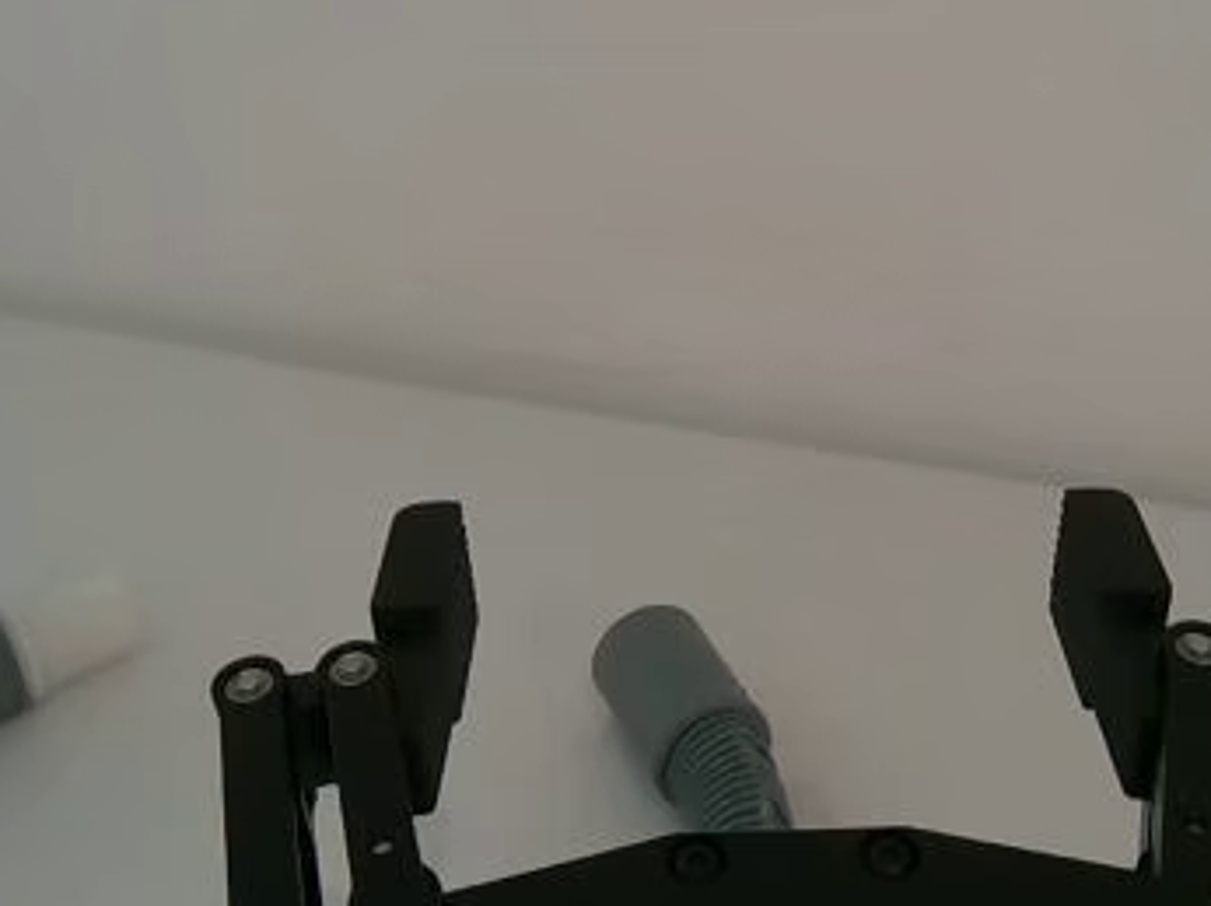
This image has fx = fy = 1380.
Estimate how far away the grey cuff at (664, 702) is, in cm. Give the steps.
True size ≈ 2.5 cm
Edge pixels: (625, 728), (725, 664)
Size in pixels = √((725 − 625)² + (728 − 664)²) = 119 px
Distance from the camera = focal length × true size ÷ size in pixels = 1380 × 2.5 ÷ 119 = 29.0 cm
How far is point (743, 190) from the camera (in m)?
0.410
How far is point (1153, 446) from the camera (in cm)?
42.1
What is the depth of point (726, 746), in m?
0.275
